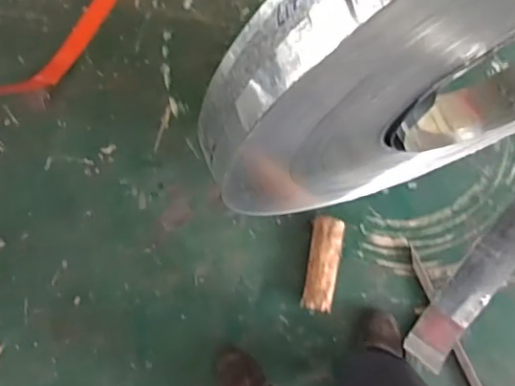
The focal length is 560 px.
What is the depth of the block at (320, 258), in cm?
136.1
